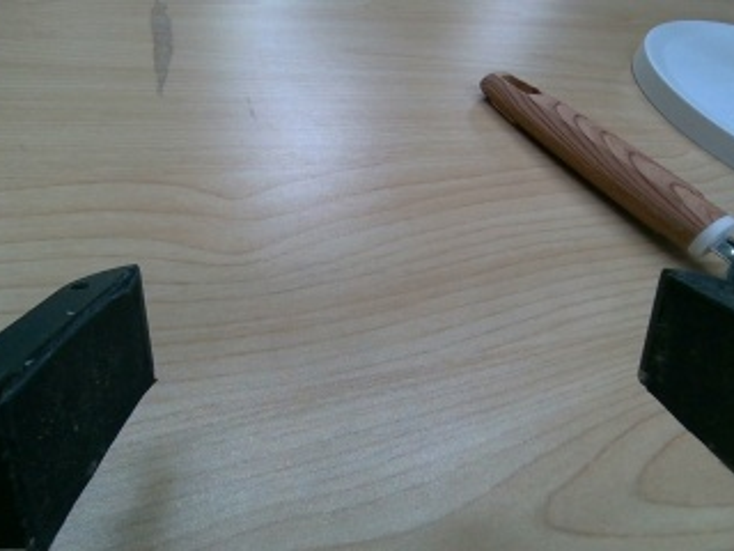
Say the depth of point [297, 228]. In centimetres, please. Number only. 16.2
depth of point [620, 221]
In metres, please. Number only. 0.199
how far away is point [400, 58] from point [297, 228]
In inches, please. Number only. 5.4
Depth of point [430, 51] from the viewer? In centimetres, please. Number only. 26.5
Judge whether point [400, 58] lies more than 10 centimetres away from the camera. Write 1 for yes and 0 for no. 1
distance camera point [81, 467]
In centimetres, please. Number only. 6.6
